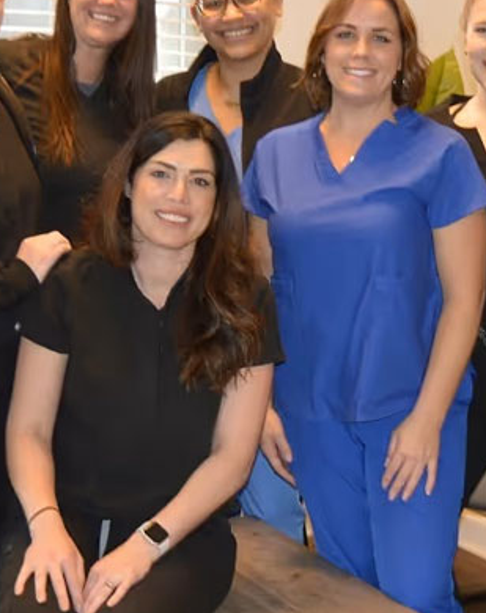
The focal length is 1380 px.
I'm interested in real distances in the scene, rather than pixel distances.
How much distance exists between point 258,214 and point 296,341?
0.87ft

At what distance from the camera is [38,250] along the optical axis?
2234 millimetres

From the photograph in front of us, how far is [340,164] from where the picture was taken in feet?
8.06

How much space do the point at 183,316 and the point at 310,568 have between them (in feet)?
1.73

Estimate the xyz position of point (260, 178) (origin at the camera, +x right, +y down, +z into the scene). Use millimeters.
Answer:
(32, -238, 2560)

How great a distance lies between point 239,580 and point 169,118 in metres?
0.80

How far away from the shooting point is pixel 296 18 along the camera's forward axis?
459cm

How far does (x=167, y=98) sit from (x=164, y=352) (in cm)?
82

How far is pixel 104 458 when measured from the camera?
87.2 inches

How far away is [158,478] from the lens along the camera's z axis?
2219 millimetres

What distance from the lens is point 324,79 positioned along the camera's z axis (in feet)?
8.37

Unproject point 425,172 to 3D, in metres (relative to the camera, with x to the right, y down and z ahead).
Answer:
(0.32, -0.23, 2.38)

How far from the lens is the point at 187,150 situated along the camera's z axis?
226 cm

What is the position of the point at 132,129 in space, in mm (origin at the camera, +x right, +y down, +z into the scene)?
(-213, -342, 2675)

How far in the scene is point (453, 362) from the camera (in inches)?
93.4

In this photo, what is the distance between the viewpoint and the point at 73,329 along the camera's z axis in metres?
2.24

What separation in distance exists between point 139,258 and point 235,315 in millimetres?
191

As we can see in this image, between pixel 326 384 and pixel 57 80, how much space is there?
2.50 ft
